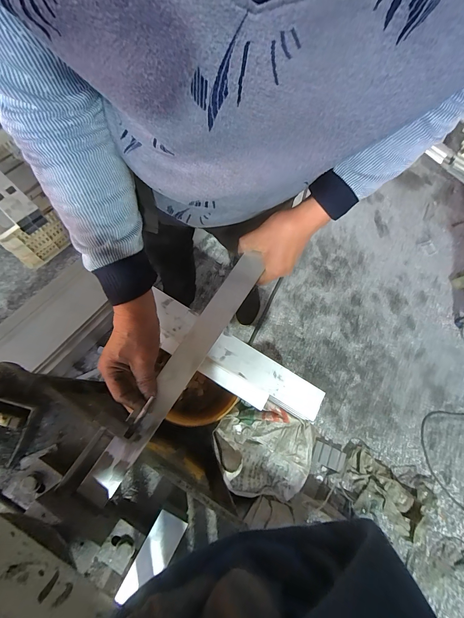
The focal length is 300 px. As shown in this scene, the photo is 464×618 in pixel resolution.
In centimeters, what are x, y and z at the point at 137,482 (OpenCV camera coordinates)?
(-13.6, 24.9, 42.5)

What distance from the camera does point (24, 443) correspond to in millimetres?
409

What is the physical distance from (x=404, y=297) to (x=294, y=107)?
1.398 m

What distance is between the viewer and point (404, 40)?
17.8cm

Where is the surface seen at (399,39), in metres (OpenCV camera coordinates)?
(0.100, -0.161, 0.177)

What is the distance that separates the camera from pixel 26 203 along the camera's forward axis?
35.17 inches

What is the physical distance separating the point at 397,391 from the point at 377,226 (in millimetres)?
784

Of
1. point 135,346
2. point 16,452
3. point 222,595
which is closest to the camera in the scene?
point 222,595

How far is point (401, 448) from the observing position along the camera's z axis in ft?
3.901

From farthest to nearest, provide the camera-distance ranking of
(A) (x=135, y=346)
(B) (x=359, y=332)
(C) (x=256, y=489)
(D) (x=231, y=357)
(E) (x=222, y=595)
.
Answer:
(B) (x=359, y=332)
(C) (x=256, y=489)
(D) (x=231, y=357)
(A) (x=135, y=346)
(E) (x=222, y=595)

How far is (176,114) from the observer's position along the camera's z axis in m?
0.219

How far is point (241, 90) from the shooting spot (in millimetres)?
199

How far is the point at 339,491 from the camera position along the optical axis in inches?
42.68

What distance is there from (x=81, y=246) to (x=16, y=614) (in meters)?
0.318

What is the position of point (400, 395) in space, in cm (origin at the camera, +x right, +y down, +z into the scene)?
(71.4, 36.8, 125.6)

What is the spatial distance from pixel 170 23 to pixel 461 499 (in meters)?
1.629

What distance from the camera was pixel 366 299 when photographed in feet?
4.411

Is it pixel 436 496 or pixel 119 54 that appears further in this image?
pixel 436 496

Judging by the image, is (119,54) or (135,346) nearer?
(119,54)

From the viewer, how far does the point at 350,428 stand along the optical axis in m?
1.189

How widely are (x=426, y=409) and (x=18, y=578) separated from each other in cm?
146.7

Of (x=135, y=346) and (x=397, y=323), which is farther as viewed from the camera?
(x=397, y=323)

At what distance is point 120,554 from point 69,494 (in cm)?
10.4
